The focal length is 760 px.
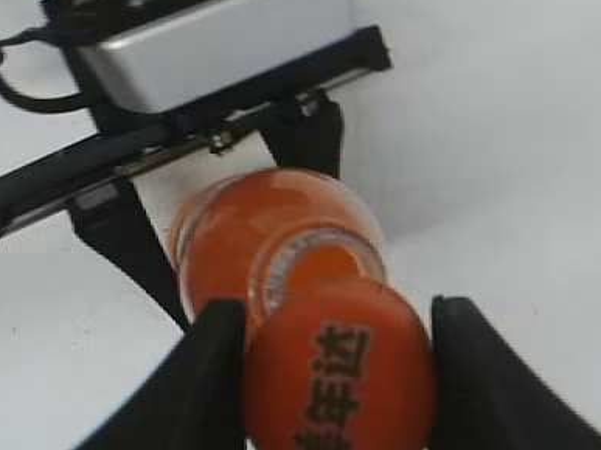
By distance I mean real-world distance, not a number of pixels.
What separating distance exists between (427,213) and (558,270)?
0.08 m

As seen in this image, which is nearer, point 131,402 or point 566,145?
point 131,402

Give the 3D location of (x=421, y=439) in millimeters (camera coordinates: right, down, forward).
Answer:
(17, 30, 107)

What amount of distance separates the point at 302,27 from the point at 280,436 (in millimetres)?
123

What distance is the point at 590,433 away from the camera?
8.0 centimetres

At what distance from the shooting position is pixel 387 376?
0.341 ft

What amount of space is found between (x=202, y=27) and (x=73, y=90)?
209 mm

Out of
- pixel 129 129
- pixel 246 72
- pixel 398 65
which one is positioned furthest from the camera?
pixel 398 65

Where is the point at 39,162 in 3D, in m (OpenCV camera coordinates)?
(-0.089, -0.022, 0.267)

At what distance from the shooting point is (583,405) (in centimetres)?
42.4

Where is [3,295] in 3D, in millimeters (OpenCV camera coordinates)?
(-141, 33, 377)

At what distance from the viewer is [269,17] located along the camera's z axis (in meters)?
0.20

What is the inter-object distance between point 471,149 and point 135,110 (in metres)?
0.25

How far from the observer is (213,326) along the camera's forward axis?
0.352 ft

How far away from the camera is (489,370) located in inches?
3.64

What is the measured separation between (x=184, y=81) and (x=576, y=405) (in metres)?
0.33

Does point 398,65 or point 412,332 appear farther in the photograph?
point 398,65

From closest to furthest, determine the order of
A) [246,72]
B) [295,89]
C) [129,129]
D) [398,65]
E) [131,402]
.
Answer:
[131,402], [246,72], [129,129], [295,89], [398,65]

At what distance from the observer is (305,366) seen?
0.10m

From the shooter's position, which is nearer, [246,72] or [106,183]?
[246,72]

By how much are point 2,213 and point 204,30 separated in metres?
0.11

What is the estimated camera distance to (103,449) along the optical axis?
81 mm

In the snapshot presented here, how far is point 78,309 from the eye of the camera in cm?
38.2
